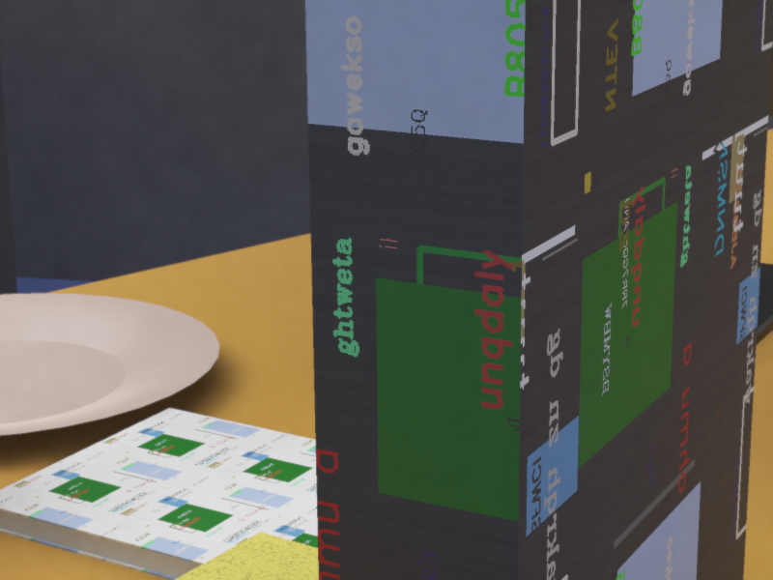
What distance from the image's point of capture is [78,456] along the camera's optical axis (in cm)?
80.3

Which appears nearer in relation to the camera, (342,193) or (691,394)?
(342,193)

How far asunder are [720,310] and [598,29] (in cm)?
16.0

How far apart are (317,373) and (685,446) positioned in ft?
0.51

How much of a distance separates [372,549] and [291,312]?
1.995 feet

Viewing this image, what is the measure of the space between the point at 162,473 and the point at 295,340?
23.8cm

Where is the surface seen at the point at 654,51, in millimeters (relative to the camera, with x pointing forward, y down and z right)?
(482, -68, 76)

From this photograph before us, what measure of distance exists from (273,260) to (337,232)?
74.6cm

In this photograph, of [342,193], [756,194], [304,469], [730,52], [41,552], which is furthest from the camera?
[304,469]

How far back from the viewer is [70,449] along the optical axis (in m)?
0.84

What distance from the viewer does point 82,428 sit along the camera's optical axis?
872 mm

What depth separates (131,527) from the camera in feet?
2.38

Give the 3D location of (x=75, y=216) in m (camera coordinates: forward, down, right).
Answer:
(3.471, -0.151, -0.635)

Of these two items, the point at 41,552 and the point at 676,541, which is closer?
the point at 676,541

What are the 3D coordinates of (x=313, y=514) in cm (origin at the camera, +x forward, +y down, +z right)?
(73.6, 9.7, -3.2)

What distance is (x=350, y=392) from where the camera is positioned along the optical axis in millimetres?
451

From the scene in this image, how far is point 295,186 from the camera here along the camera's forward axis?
3353mm

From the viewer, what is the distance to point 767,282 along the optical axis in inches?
42.61

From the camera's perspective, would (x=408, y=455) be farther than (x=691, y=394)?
No

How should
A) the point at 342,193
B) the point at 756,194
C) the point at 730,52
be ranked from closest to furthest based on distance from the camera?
1. the point at 342,193
2. the point at 730,52
3. the point at 756,194

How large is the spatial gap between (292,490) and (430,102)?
37.3 cm

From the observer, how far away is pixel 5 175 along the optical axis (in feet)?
8.20

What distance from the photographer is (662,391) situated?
0.53m
